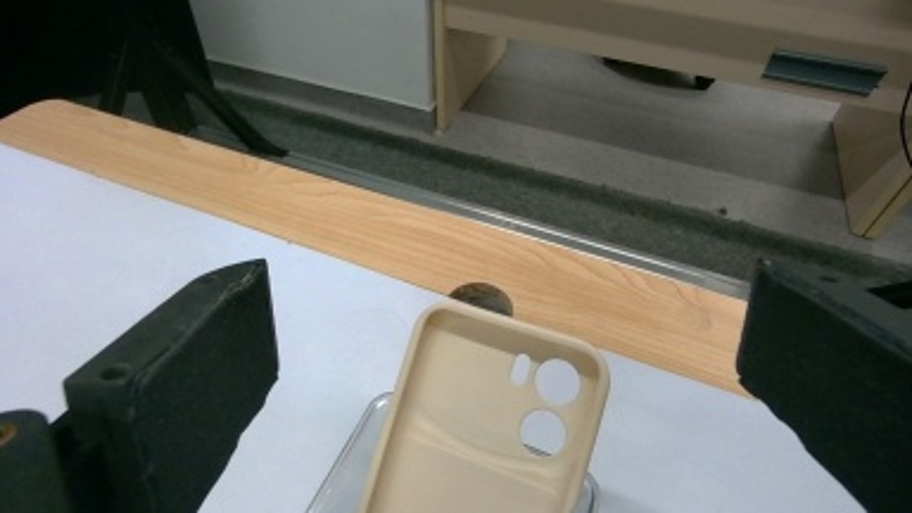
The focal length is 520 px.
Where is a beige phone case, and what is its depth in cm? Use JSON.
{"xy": [461, 478], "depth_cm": 20.6}
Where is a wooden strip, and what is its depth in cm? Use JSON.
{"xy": [654, 319], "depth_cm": 36.6}
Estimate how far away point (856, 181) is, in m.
1.373
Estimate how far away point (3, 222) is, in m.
0.400
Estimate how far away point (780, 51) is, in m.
1.093
